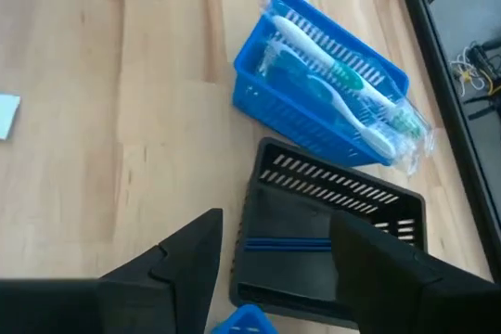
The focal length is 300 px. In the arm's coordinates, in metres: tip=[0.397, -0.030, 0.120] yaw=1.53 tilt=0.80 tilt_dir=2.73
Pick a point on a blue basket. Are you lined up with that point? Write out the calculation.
Blue basket: pixel (278, 107)
Spot straight below the gripper: (205, 254)
Error right in the picture ≈ 0.042 m
Error up in the picture ≈ 0.111 m
Picture right, in the arm's axes = (cos(yaw), sin(yaw)) = (cos(1.53), sin(1.53)) = (0.041, 0.999)
Picture up, in the arm's axes = (-sin(yaw), cos(yaw)) = (-0.999, 0.041)
Move = error right × picture right + error up × picture up = 0.042 × (0.041, 0.999) + 0.111 × (-0.999, 0.041) = (-0.109, 0.047) m
Target = tip + move = (0.397, -0.030) + (-0.109, 0.047) = (0.288, 0.017) m
Distance to move = √((-0.109)² + 0.047²) = 0.119 m
Lined up (within 0.02 m)? 0.119 ≥ 0.02, so no
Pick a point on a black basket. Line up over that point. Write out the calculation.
Black basket: pixel (301, 186)
Spot straight below the gripper: (205, 254)
Error right in the picture ≈ 0.075 m
Error up in the picture ≈ 0.057 m
Picture right, in the arm's axes = (cos(yaw), sin(yaw)) = (cos(1.53), sin(1.53)) = (0.041, 0.999)
Picture up, in the arm's axes = (-sin(yaw), cos(yaw)) = (-0.999, 0.041)
Move = error right × picture right + error up × picture up = 0.075 × (0.041, 0.999) + 0.057 × (-0.999, 0.041) = (-0.054, 0.077) m
Target = tip + move = (0.397, -0.030) + (-0.054, 0.077) = (0.343, 0.047) m
Distance to move = √((-0.054)² + 0.077²) = 0.094 m
Lined up before the move (within 0.02 m)? 0.094 ≥ 0.02, so no
